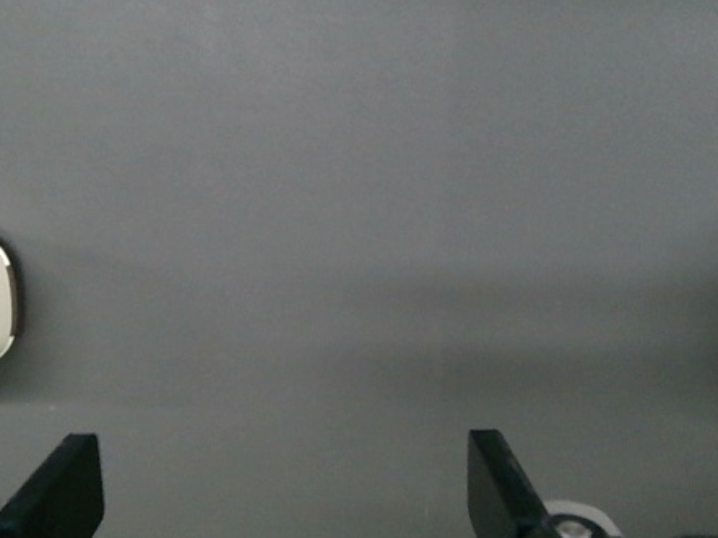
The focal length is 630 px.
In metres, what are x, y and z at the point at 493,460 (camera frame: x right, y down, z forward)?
(0.028, 0.040, 0.135)

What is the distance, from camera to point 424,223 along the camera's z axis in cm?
58.0

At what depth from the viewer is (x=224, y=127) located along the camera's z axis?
0.557 meters

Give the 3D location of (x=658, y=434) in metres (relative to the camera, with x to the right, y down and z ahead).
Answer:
(0.290, 0.160, 0.633)

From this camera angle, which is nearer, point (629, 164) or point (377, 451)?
point (629, 164)

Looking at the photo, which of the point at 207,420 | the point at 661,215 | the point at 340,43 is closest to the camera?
the point at 340,43

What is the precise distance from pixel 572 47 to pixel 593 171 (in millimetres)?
110

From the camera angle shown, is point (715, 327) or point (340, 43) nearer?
point (340, 43)

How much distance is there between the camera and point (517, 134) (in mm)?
562

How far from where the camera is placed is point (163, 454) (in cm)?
63.3

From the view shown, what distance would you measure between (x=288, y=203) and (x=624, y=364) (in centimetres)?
35.3

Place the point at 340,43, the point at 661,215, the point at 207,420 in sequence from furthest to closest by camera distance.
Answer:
the point at 207,420 > the point at 661,215 > the point at 340,43

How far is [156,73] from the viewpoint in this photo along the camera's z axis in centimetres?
54.4

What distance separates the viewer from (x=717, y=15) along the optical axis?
54.1 cm

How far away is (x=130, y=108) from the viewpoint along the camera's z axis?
55.1 centimetres

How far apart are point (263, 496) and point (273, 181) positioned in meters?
0.320

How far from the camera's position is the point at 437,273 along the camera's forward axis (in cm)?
59.2

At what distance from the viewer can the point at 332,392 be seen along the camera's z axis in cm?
61.9

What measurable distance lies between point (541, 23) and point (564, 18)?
20 mm

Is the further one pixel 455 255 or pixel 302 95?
pixel 455 255

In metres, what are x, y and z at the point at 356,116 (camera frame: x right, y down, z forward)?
(-0.003, -0.136, 0.556)

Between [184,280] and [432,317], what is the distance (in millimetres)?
237

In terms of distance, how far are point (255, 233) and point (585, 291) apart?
12.26 inches
